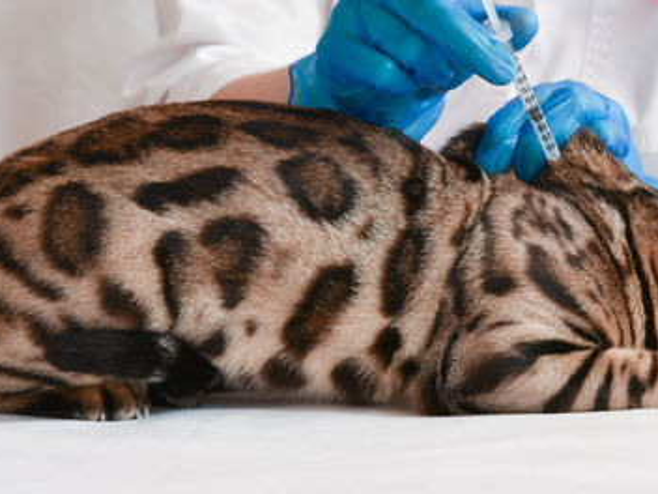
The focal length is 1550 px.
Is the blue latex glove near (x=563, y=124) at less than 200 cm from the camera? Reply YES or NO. YES
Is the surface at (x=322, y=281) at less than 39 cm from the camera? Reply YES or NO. NO
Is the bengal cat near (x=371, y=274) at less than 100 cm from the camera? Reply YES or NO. YES
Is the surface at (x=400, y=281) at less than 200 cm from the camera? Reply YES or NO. YES
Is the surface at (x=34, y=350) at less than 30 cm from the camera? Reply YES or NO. NO
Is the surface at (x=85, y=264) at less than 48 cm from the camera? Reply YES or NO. NO
